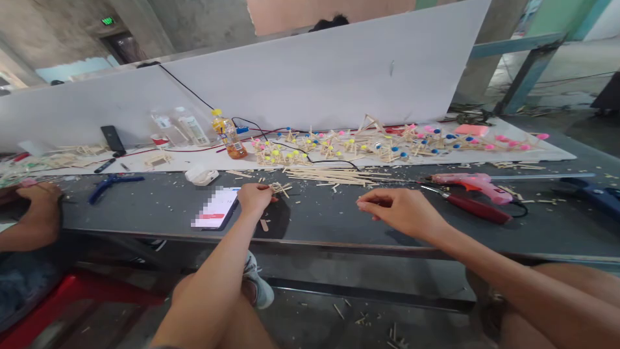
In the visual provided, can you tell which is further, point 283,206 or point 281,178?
point 281,178

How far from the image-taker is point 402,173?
0.559m

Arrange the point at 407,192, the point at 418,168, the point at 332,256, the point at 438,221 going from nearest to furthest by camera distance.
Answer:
the point at 438,221
the point at 407,192
the point at 418,168
the point at 332,256

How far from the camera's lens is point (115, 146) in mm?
1046

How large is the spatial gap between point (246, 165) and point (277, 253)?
2.486 ft

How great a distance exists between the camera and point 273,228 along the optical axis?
1.422 ft

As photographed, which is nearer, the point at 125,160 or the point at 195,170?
the point at 195,170

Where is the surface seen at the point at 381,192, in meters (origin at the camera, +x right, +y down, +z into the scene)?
(0.109, 0.037, 0.340)

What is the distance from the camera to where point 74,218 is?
54.8cm

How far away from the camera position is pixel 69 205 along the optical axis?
24.45 inches

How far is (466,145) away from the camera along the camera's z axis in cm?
61.6

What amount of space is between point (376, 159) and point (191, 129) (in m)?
0.737

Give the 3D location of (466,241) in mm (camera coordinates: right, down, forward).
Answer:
(178, 101, 263)

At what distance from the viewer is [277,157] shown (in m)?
0.639

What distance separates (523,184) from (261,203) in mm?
552

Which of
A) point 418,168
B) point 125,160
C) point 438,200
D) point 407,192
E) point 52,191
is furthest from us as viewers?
point 125,160

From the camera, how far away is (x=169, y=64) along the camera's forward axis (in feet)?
2.204

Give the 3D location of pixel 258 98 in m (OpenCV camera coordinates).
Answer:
(-0.199, -0.390, 0.762)

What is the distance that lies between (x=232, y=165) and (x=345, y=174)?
38.1 centimetres

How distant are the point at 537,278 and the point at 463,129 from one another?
1.958 feet

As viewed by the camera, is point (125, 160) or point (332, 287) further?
point (125, 160)

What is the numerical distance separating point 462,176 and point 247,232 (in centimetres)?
47.2

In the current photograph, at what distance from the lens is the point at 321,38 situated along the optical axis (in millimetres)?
588
